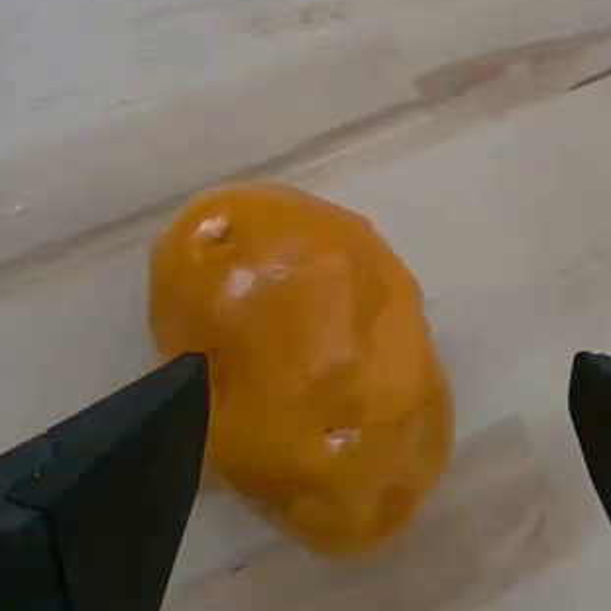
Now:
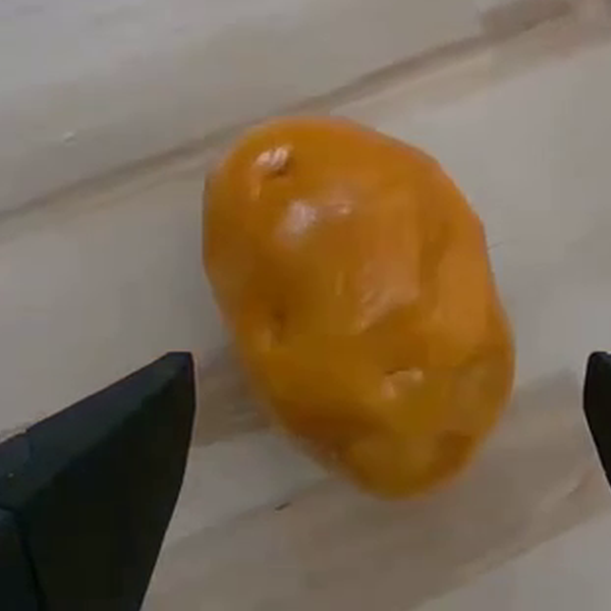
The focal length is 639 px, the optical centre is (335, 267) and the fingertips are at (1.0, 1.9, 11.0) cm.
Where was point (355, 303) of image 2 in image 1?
[294, 364]
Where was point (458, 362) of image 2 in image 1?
[396, 418]
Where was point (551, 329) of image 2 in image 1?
[491, 377]
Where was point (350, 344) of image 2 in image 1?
[290, 404]
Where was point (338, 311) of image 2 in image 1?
[278, 372]
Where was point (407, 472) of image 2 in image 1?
[353, 529]
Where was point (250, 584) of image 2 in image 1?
out of view
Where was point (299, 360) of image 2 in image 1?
[241, 422]
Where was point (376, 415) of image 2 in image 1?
[318, 473]
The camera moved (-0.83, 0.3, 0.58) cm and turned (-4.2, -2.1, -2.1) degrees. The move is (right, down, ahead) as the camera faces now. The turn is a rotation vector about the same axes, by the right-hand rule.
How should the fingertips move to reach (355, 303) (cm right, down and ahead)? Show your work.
Same point in image 1: (294, 364)
Lens distortion: small
Corrected for the turn = (294, 364) rotated by (4.2, 2.1, 2.1) degrees = (315, 315)
Disparity in x = 315 − 355 = -40 px
Pixels from centre = 315 − 335 = -20 px
Depth = (focal length × move right − pixels from centre × move ahead) ÷ disparity = (639 × (-0.83) − (-20) × 0.58) ÷ (-40) = (-530.37 − (-11.6)) ÷ (-40) = -518.77 ÷ (-40) = 13.0 cm
Right of the camera = (x − centre x) × depth ÷ focal length = (355 − 335) × 13.0 ÷ 639 = 0.4 cm
Down from the camera = (y − centre y) × depth ÷ focal length = (303 − 267) × 13.0 ÷ 639 = 0.7 cm
From the fingertips = (right, down, depth) − fingertips = (0.4, 0.7, 13.0) − (1.0, 1.9, 11.0) = (-0.6, -1.2, 2.0) cm
Between the fingers? no
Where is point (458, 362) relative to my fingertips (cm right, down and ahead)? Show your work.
Same point in image 1: (396, 418)
Lens distortion: small
Corrected for the turn = (396, 418) rotated by (4.2, 2.1, 2.1) degrees = (414, 372)
Disparity in x = 414 − 458 = -44 px
Pixels from centre = 414 − 335 = 79 px
Depth = (focal length × move right − pixels from centre × move ahead) ÷ disparity = (639 × (-0.83) − 79 × 0.58) ÷ (-44) = (-530.37 − 45.82) ÷ (-44) = -576.19 ÷ (-44) = 13.1 cm
Right of the camera = (x − centre x) × depth ÷ focal length = (458 − 335) × 13.1 ÷ 639 = 2.5 cm
Down from the camera = (y − centre y) × depth ÷ focal length = (362 − 267) × 13.1 ÷ 639 = 1.9 cm
From the fingertips = (right, down, depth) − fingertips = (2.5, 1.9, 13.1) − (1.0, 1.9, 11.0) = (1.5, 0.0, 2.1) cm
Between the fingers? no
